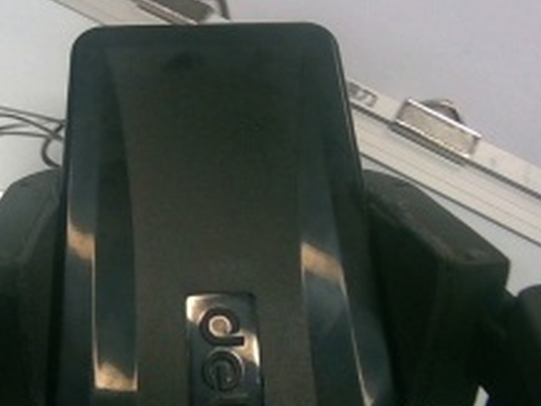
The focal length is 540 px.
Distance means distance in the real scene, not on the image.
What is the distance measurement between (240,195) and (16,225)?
34 millimetres

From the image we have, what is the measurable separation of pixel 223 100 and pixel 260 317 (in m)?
0.04

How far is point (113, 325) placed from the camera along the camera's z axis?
0.07 meters

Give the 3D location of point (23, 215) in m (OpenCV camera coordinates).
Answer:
(-0.036, 0.002, 0.075)

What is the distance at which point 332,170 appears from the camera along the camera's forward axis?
91 mm

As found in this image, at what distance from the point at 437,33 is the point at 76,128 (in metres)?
0.12

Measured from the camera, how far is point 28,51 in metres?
0.13

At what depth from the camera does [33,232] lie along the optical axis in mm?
71

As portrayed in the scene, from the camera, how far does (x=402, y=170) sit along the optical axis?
12.9cm

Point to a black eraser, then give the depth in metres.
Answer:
(208, 245), 0.081 metres

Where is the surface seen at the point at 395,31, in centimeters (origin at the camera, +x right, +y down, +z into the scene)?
(3.4, -4.8, 16.2)

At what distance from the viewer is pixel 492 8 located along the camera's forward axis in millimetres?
173

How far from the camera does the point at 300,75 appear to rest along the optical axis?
9.8 centimetres

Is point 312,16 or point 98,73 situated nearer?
point 98,73

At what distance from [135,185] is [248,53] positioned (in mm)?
33

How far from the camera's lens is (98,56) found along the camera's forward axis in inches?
3.73

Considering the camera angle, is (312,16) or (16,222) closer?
(16,222)

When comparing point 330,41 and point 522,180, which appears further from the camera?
point 522,180
